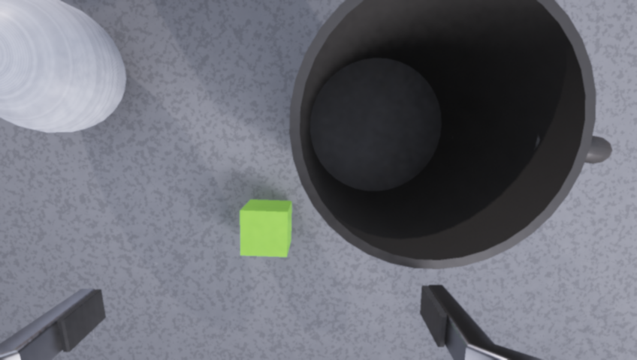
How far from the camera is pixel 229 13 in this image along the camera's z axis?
7.34 inches

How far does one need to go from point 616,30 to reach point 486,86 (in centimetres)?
13.0

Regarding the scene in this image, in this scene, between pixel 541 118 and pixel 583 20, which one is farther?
pixel 583 20

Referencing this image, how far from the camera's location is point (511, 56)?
0.110m

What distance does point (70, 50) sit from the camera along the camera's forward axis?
5.52 inches

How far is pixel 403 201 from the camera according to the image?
0.548 ft

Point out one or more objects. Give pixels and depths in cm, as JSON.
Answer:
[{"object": "mug", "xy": [442, 124], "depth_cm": 19.1}, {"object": "ball", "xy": [56, 67], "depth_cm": 13.7}, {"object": "cube", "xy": [266, 228], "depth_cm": 18.1}]

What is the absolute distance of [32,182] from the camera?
0.670 ft

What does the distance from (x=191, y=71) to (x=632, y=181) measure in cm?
29.4

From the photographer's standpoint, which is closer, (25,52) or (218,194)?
(25,52)

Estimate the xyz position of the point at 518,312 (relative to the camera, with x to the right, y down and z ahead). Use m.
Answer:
(0.142, 0.094, 0.219)

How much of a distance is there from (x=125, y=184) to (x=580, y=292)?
1.051ft

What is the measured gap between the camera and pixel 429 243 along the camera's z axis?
110 millimetres

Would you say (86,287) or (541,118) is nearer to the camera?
(541,118)

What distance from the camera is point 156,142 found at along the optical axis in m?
0.200

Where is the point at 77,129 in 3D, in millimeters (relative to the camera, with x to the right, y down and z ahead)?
(-129, -27, 166)

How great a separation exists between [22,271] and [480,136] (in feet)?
0.992

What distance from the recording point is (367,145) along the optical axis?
19.6 cm
